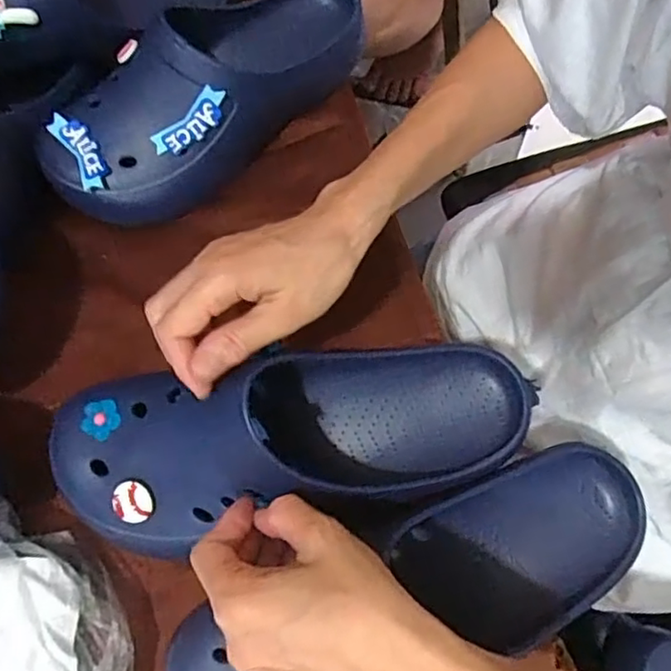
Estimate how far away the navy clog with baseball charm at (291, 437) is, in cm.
37.3
